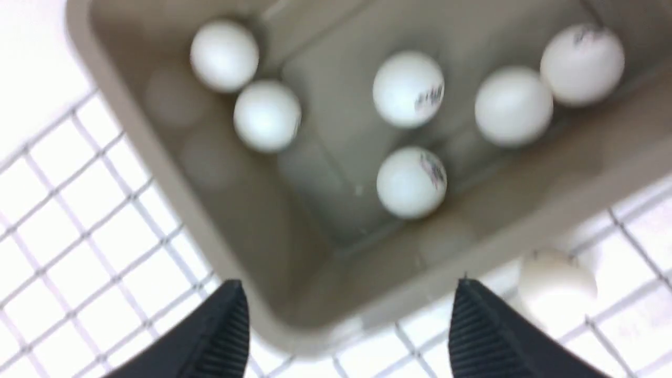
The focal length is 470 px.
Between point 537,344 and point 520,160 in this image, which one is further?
point 520,160

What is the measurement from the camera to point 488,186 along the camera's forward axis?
260 millimetres

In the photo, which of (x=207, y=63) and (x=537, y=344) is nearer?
(x=537, y=344)

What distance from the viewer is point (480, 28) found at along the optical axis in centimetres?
27.2

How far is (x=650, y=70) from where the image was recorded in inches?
10.13

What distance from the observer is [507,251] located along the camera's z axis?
0.611 feet

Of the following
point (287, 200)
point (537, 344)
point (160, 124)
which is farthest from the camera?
point (287, 200)

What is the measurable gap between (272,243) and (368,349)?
0.094 meters

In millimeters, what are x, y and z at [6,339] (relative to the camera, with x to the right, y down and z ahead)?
(-233, 102, 333)

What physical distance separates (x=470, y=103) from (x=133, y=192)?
22.5 cm

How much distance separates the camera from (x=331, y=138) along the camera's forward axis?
0.287m

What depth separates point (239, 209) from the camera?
0.242 metres

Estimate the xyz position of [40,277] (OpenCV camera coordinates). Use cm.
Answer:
(-20.6, 5.8, 33.1)

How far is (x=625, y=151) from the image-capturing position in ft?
0.637

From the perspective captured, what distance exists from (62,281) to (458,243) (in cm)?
27.3

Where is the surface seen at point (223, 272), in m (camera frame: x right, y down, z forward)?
(-0.050, 0.034, 0.206)

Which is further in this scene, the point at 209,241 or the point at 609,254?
the point at 609,254

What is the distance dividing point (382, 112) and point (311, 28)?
77mm

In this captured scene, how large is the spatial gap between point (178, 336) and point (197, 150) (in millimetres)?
166

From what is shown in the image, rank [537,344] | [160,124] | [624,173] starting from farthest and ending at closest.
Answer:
[160,124], [624,173], [537,344]

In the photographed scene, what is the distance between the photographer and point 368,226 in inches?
11.25

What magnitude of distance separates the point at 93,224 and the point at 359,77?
20.7 centimetres

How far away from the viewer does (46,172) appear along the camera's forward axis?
1.091 feet
